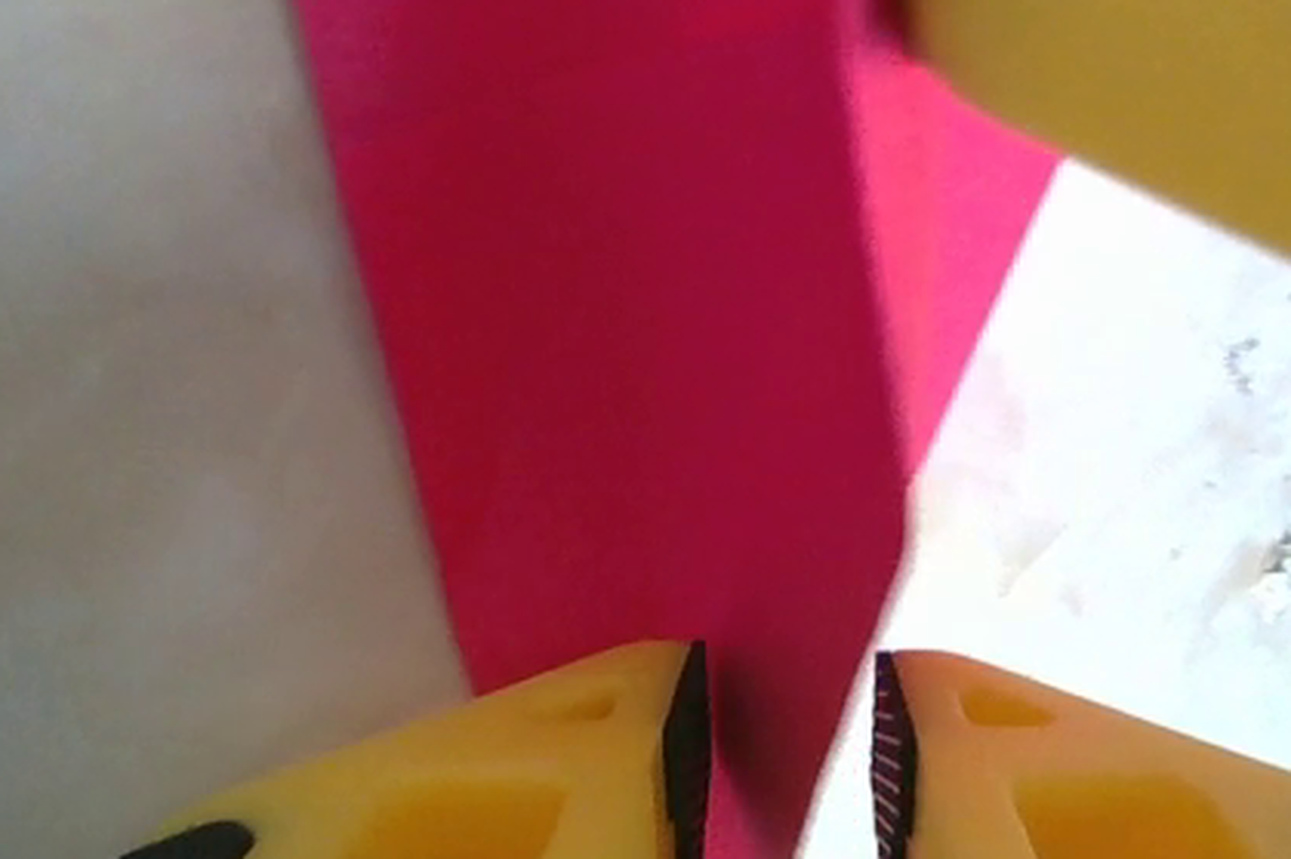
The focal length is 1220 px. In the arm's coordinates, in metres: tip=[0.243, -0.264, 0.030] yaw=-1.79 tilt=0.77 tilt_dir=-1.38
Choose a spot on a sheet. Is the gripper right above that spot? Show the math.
Sheet: pixel (623, 130)
Spot straight below the gripper: (751, 679)
Gap right in the image ≈ -0.009 m
Gap up in the image ≈ 0.044 m
Image right, in the arm's axes = (cos(yaw), sin(yaw)) = (cos(-1.79), sin(-1.79)) = (-0.217, -0.976)
Image up, in the arm's axes = (-sin(yaw), cos(yaw)) = (0.976, -0.217)
Move = gap right * image right + gap up * image up = -0.009 * (-0.217, -0.976) + 0.044 * (0.976, -0.217) = (0.045, -0.001) m
New position = tip + move = (0.243, -0.264) + (0.045, -0.001) = (0.288, -0.265) m
Distance to move = sqrt(0.045^2 + (-0.001)^2) = 0.045 m
Lined up (within 0.02 m)? 0.045 >= 0.02, so no
